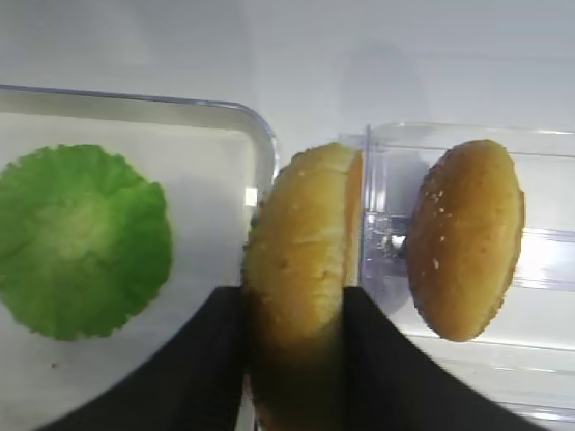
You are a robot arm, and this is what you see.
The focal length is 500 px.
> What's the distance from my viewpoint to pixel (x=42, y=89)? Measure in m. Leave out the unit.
0.289
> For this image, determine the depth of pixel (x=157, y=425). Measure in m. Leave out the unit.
0.064
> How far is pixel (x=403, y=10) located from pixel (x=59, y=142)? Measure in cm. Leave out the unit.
22.2
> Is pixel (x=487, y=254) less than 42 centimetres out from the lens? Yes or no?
yes
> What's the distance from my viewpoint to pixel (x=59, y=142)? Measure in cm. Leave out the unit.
31.0
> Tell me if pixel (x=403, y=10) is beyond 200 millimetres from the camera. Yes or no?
yes
